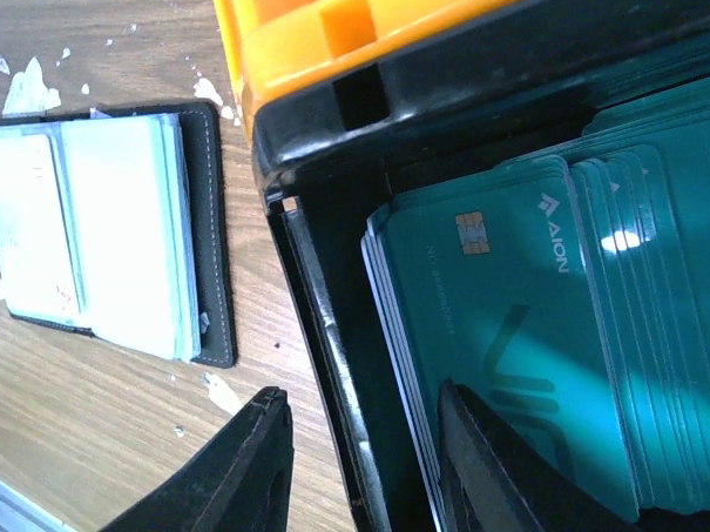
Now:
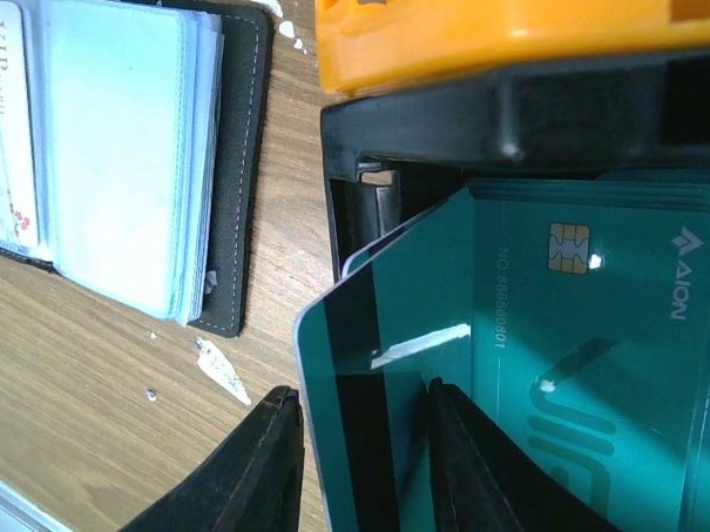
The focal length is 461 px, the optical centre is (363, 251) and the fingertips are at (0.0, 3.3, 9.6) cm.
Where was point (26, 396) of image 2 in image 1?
[88, 449]
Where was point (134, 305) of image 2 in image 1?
[154, 354]
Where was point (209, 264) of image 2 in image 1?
[201, 307]
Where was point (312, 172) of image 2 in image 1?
[263, 218]
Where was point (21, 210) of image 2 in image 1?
[64, 289]
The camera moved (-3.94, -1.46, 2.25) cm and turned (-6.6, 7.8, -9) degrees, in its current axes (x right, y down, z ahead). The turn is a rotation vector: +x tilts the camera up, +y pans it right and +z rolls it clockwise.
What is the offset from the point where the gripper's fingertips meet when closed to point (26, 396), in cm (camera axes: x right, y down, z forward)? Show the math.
Match in image 1: (88, 449)
Lens distortion: small
Corrected for the turn = (88, 449) rotated by (6.6, -7.8, 9) degrees = (-18, 353)
Parallax in x = -18 - 26 = -44 px
Pixels from centre = -18 - 363 = -381 px
Depth = (focal length · move right - pixels from centre · move ahead) / parallax = (461 · (-3.94) - (-381) · 2.25) / (-44) = (-1816.34 - (-857.25)) / (-44) = -959.09 / (-44) = 21.8 cm
Right of the camera ≈ -16.1 cm
Down from the camera ≈ 7.0 cm
From the fingertips = (right, down, depth) - fingertips = (-16.1, 7.0, 21.8) - (0.0, 3.3, 9.6) = (-16.1, 3.7, 12.2) cm
Would closing now pinch that exact spot? no
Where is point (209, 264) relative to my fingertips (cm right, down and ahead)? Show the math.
Match in image 1: (201, 307)
Lens distortion: small
Corrected for the turn = (201, 307) rotated by (6.6, -7.8, 9) degrees = (124, 223)
Parallax in x = 124 - 209 = -85 px
Pixels from centre = 124 - 363 = -239 px
Depth = (focal length · move right - pixels from centre · move ahead) / parallax = (461 · (-3.94) - (-239) · 2.25) / (-85) = (-1816.34 - (-537.75)) / (-85) = -1278.59 / (-85) = 15.0 cm
Right of the camera = (x - centre x) · depth / focal length = (209 - 363) · 15.0 / 461 = -5.0 cm
Down from the camera = (y - centre y) · depth / focal length = (264 - 251) · 15.0 / 461 = 0.4 cm
From the fingertips = (right, down, depth) - fingertips = (-5.0, 0.4, 15.0) - (0.0, 3.3, 9.6) = (-5.0, -2.9, 5.4) cm
Would closing now pinch that exact spot? no
